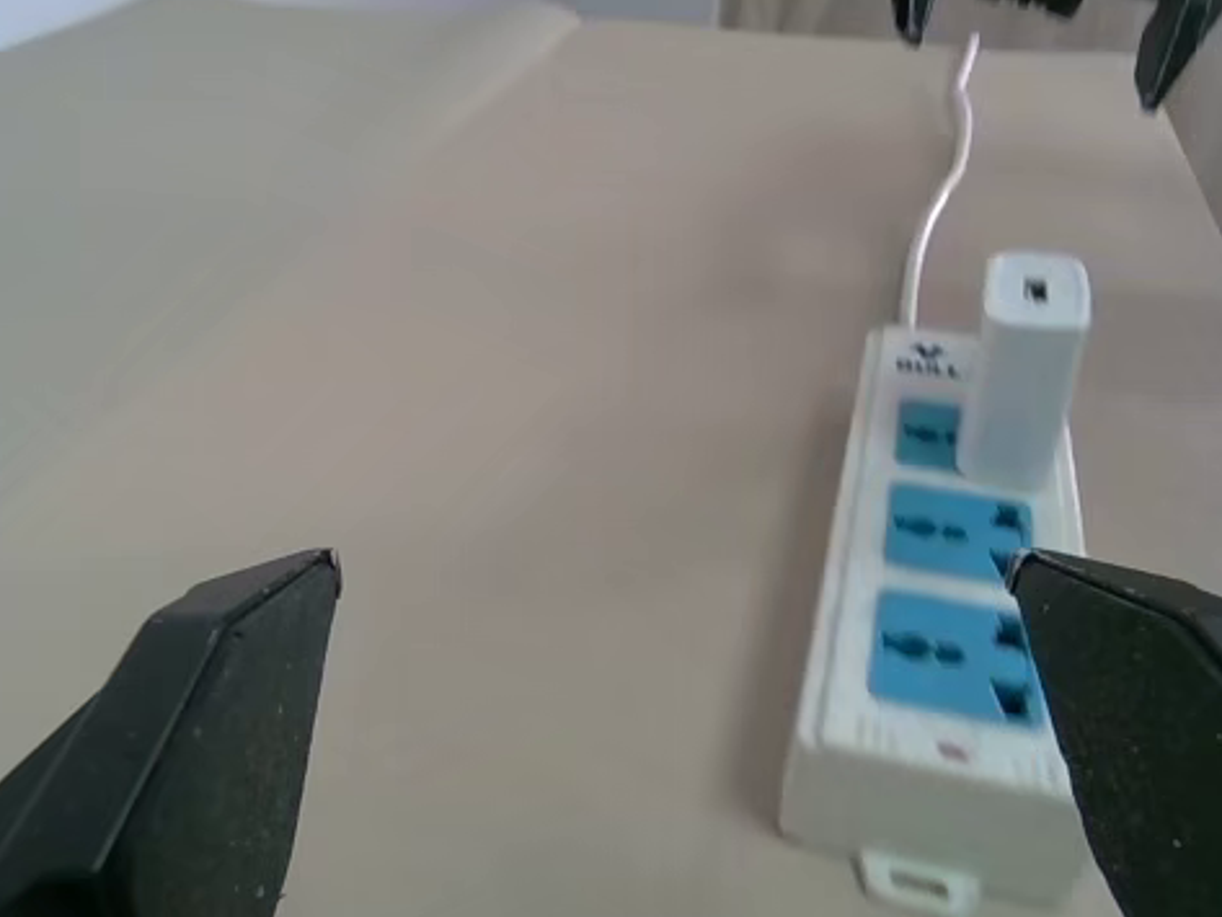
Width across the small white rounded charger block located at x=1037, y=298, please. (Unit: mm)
21 millimetres.
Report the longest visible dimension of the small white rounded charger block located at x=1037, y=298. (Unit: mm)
55 millimetres.
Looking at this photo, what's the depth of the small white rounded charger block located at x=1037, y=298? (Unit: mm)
226 millimetres.
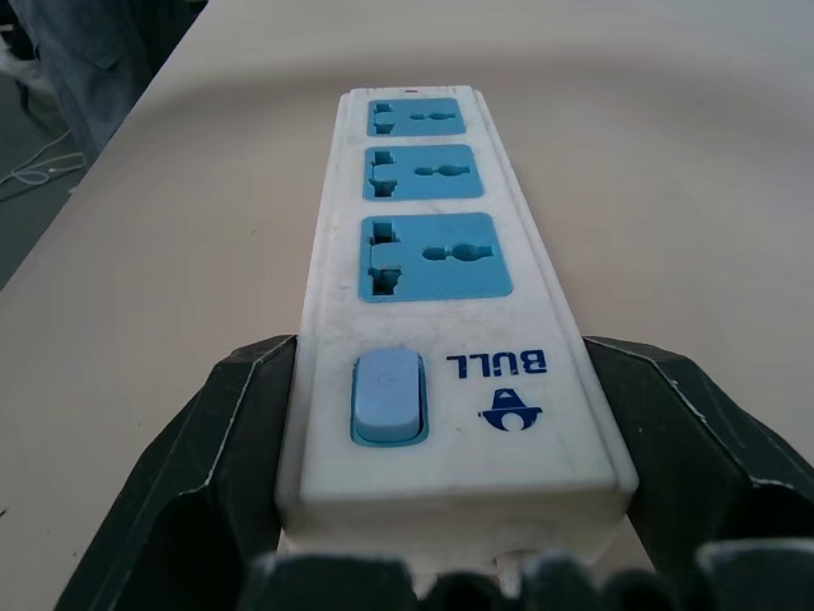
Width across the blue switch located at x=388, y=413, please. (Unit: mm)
11 millimetres.
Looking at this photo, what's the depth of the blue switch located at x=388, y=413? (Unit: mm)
77 millimetres.
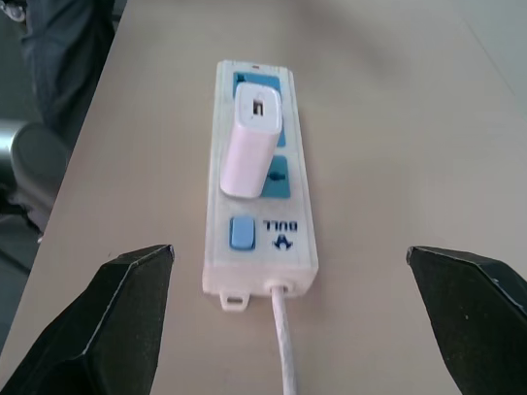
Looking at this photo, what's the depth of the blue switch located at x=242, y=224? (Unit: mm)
185 millimetres.
